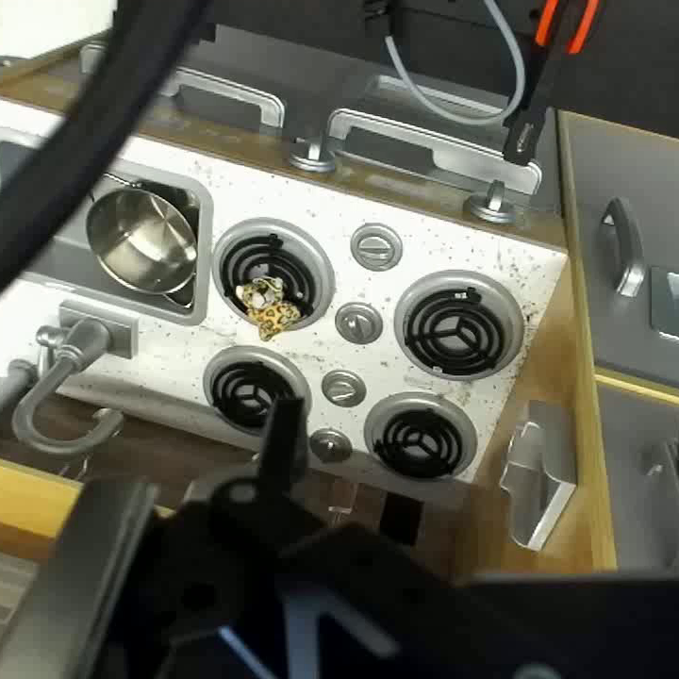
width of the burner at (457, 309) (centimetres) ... 12.8
